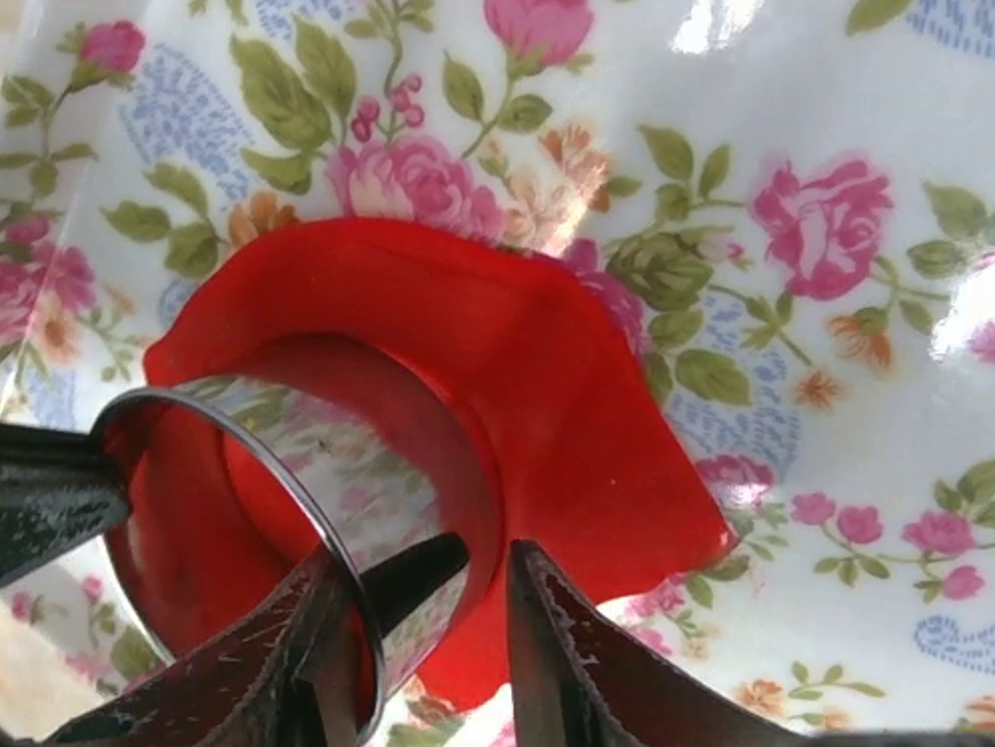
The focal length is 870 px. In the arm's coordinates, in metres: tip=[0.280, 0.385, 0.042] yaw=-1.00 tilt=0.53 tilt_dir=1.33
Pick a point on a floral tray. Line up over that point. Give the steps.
Floral tray: pixel (906, 174)
Where the gripper would land: (433, 554)
Error right in the picture ≈ 0.061 m
Error up in the picture ≈ 0.067 m
Picture right, in the arm's axes = (cos(yaw), sin(yaw)) = (cos(-1.00), sin(-1.00)) = (0.540, -0.841)
Picture up, in the arm's axes = (-sin(yaw), cos(yaw)) = (0.841, 0.540)
Move = error right × picture right + error up × picture up = 0.061 × (0.540, -0.841) + 0.067 × (0.841, 0.540) = (0.089, -0.015) m
New position = tip + move = (0.280, 0.385) + (0.089, -0.015) = (0.369, 0.370) m
Length of the move = √(0.089² + (-0.015)²) = 0.090 m
Lined up before the move (within 0.02 m)? 0.090 ≥ 0.02, so no
